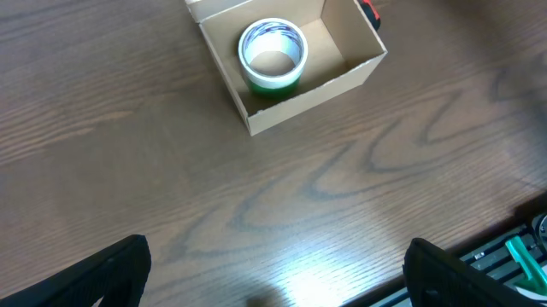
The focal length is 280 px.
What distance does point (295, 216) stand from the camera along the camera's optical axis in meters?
0.398

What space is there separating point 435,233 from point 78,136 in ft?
1.788

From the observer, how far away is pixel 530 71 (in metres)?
0.442

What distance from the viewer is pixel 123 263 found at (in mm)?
82

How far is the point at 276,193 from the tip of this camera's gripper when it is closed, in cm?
30.9

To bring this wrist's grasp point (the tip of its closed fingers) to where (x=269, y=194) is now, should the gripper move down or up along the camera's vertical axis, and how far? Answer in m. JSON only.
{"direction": "down", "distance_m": 0.026}

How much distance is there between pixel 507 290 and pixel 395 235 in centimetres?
36.6

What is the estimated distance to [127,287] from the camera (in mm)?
85

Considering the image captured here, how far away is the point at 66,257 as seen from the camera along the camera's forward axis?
0.383m

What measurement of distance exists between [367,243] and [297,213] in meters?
0.108

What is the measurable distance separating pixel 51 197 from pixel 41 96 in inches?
6.17

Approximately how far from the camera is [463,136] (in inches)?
16.61

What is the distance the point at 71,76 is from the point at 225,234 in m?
0.343

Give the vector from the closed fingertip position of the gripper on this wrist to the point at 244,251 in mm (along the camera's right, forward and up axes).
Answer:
(-43, 294, -103)

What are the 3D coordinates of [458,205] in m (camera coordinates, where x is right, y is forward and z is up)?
(0.269, 0.404, -0.076)

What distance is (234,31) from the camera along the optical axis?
383mm

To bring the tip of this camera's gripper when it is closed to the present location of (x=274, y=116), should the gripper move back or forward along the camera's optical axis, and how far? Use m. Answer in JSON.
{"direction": "forward", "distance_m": 0.270}

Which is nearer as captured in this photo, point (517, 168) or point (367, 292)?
point (367, 292)

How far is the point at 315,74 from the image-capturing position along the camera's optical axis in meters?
0.433

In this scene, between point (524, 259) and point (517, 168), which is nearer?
point (524, 259)

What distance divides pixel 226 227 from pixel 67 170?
0.822 ft

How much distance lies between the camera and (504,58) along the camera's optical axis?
445mm

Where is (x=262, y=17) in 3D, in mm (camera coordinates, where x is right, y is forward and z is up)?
(-17, 382, 189)

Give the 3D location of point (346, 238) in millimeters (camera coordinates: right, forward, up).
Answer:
(101, 394, -121)

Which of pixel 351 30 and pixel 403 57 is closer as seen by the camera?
pixel 351 30
